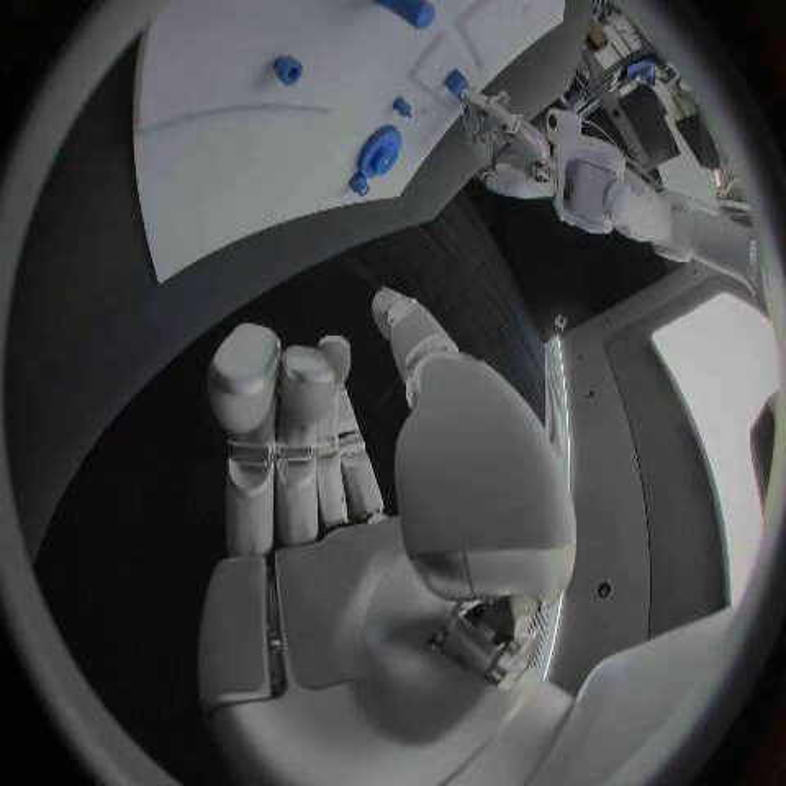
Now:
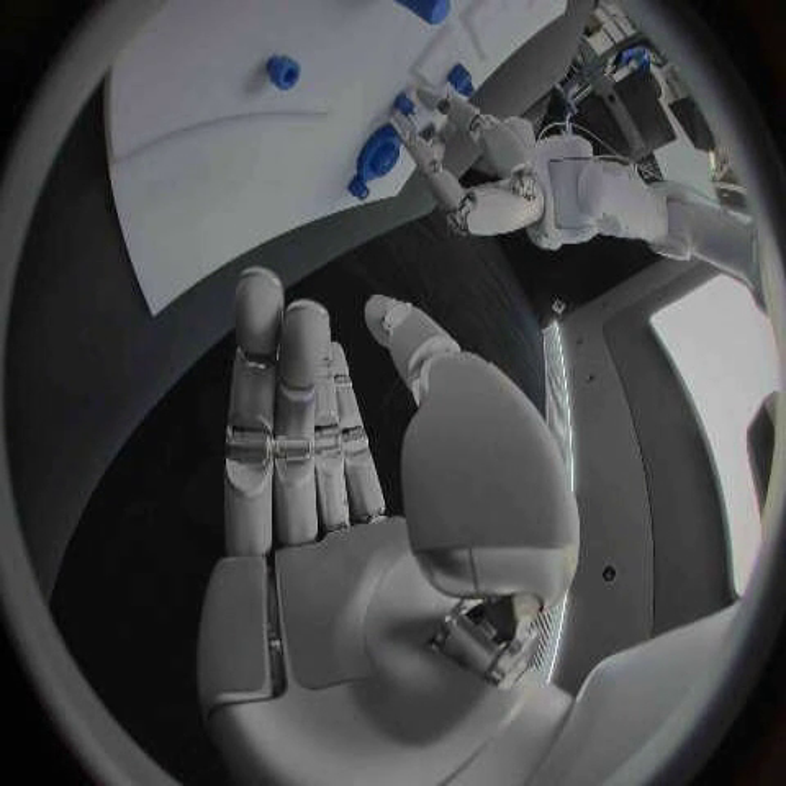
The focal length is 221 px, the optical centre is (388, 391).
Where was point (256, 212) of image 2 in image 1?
[259, 198]
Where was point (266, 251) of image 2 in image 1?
[266, 237]
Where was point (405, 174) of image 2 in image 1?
[406, 175]
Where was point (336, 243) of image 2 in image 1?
[337, 239]
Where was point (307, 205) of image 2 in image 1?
[308, 197]
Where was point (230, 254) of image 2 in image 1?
[233, 236]
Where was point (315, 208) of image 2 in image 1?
[316, 201]
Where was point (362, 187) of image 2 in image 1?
[363, 184]
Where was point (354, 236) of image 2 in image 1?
[355, 234]
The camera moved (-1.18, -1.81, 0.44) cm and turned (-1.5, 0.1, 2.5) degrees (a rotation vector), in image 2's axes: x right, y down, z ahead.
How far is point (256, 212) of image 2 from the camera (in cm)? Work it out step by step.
Same point in image 1: (259, 198)
Lens distortion: too large to triangulate
Estimated depth ≈ 13.8 cm
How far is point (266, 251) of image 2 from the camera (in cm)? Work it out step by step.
Same point in image 1: (266, 237)
Lens distortion: too large to triangulate
Estimated depth ≈ 21.7 cm
